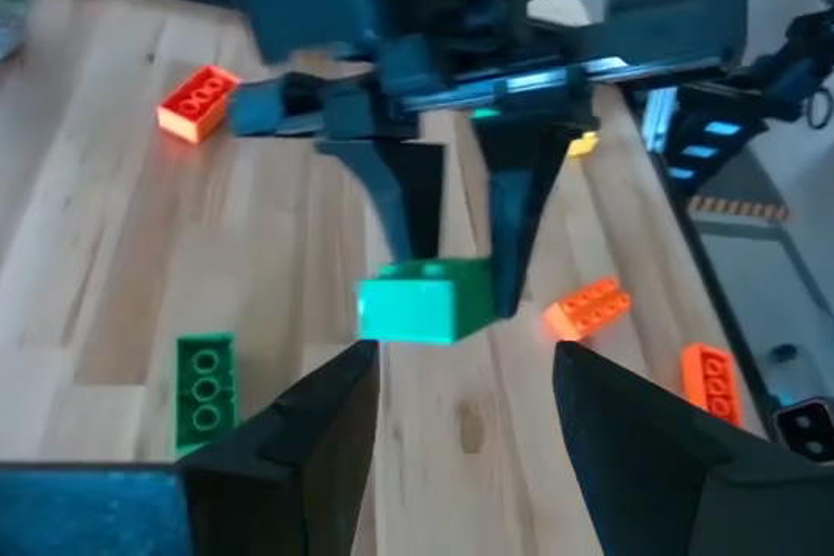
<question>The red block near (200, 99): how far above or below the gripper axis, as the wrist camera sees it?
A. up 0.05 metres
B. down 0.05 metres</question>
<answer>A.</answer>
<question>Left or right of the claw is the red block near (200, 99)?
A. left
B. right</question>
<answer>A.</answer>
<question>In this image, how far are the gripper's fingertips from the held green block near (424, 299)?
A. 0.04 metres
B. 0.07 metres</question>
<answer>B.</answer>
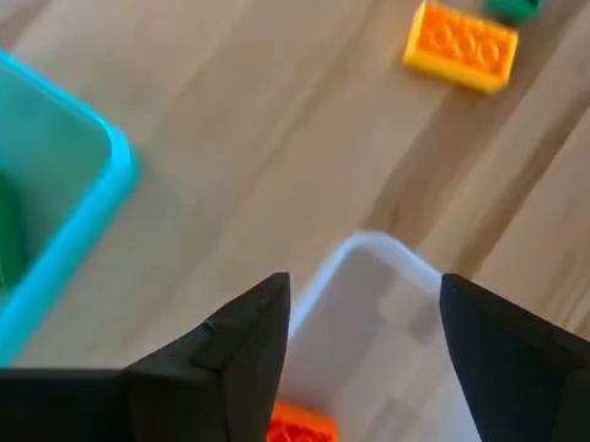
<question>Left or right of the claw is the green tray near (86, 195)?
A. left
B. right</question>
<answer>A.</answer>
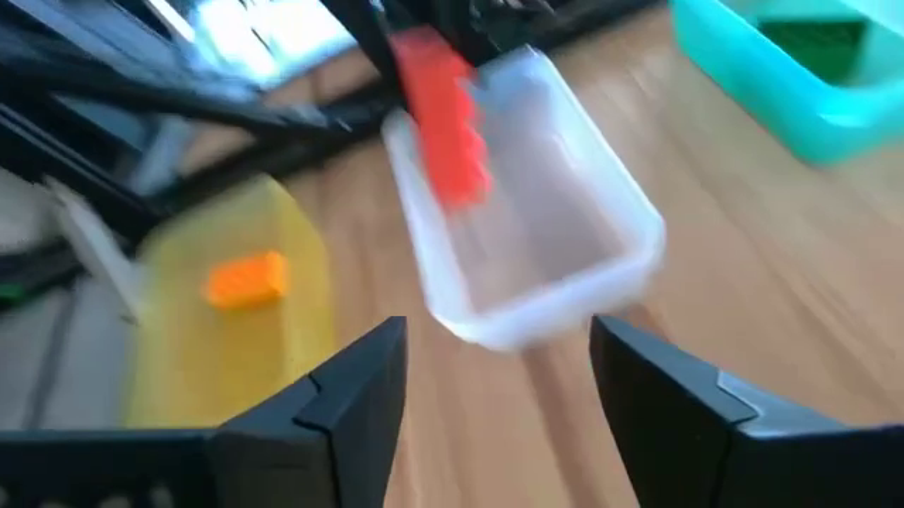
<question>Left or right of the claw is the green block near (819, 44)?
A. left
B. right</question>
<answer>B.</answer>
